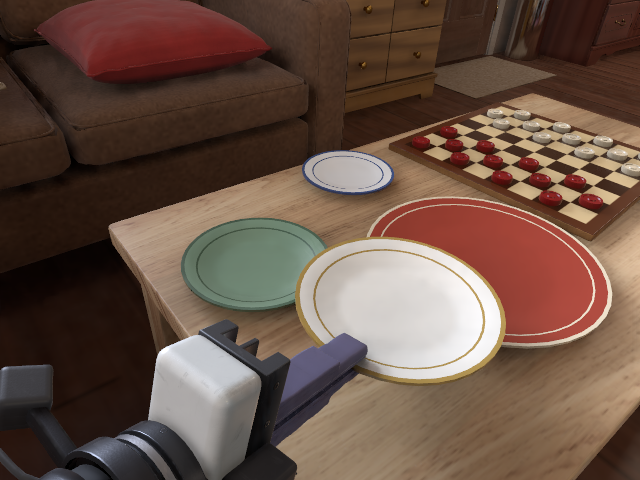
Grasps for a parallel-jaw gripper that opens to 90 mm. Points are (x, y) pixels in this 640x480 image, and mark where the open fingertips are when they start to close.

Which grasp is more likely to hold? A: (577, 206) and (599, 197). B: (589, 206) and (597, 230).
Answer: A

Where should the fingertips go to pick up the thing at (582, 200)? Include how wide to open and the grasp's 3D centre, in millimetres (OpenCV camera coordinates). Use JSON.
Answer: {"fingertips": [[571, 193], [610, 213]], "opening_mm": 62, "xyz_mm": [392, -53, 696]}

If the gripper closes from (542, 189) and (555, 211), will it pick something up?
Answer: Yes

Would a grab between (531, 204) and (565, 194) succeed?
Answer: Yes

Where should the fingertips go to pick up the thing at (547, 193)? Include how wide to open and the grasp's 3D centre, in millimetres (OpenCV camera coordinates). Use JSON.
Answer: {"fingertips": [[531, 195], [569, 205]], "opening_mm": 53, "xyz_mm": [336, -58, 698]}

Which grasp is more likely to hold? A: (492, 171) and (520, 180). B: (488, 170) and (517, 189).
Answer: B

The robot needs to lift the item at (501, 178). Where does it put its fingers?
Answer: [[484, 176], [518, 183]]

